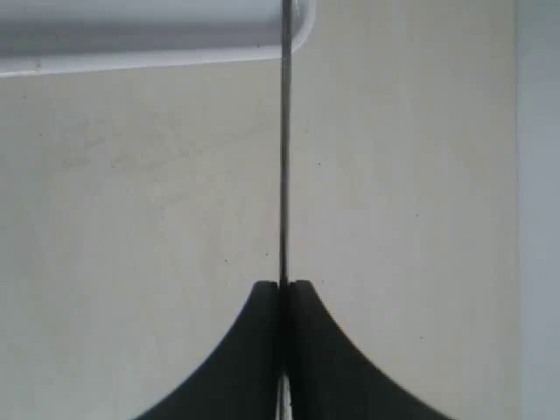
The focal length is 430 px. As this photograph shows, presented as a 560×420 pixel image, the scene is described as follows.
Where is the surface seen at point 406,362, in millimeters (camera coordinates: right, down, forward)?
(104, 137, 352)

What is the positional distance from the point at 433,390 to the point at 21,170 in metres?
0.366

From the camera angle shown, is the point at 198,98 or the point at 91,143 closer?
the point at 91,143

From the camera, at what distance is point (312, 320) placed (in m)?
0.093

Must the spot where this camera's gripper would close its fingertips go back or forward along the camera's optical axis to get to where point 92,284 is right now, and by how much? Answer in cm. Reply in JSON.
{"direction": "forward", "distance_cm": 7.4}

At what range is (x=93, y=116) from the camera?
0.612ft

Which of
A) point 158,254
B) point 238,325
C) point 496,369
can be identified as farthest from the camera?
point 496,369

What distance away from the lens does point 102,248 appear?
19.6 centimetres

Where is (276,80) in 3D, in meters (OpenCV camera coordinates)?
(-0.001, -0.063, 0.242)

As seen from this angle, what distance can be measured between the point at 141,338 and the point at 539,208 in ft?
1.236

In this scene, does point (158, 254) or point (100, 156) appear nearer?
point (100, 156)

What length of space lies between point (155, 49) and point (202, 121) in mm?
39

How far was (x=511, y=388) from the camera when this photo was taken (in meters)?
0.479

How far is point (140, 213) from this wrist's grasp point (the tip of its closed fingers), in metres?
0.110

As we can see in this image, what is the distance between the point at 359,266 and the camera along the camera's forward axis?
0.305 m

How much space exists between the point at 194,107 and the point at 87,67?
5.1cm

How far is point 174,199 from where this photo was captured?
0.214 m

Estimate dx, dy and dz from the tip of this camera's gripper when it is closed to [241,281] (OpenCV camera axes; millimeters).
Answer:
(-22, 16, 124)

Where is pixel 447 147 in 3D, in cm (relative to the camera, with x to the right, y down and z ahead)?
(13.8, -3.8, 35.4)

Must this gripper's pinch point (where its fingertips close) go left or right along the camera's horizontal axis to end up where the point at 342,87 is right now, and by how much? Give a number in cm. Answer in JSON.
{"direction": "right", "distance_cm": 3.9}

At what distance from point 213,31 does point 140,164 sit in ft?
0.248

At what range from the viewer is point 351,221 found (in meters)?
0.294

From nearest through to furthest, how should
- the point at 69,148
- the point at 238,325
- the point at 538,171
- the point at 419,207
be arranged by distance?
1. the point at 238,325
2. the point at 69,148
3. the point at 419,207
4. the point at 538,171

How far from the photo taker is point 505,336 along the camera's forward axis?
0.458 meters

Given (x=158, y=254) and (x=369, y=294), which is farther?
(x=369, y=294)

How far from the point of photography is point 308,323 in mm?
91

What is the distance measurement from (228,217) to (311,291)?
0.427ft
